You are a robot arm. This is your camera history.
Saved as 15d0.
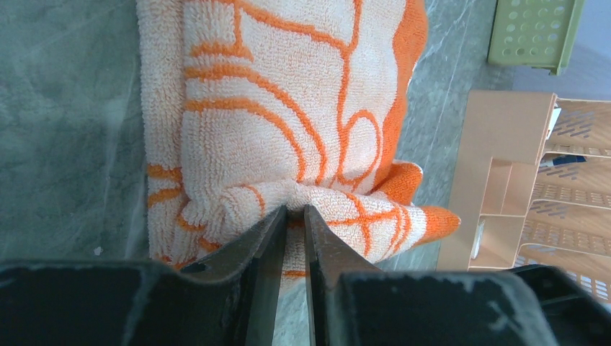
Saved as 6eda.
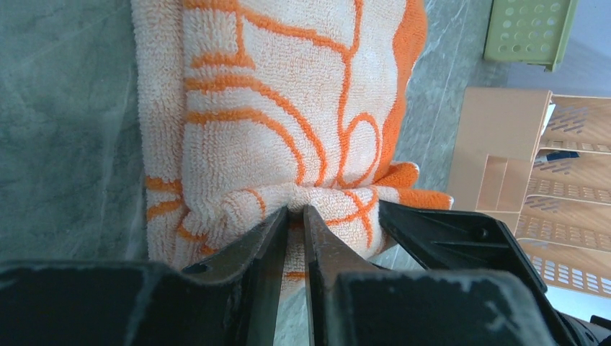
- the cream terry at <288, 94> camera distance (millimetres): 128
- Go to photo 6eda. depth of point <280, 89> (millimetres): 124
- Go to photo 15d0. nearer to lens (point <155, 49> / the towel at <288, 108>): point <155, 49>
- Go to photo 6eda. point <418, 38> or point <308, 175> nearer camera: point <308, 175>
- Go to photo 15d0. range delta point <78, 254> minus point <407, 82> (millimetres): -112
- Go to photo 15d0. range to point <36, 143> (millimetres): 86
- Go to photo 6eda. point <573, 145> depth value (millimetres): 528
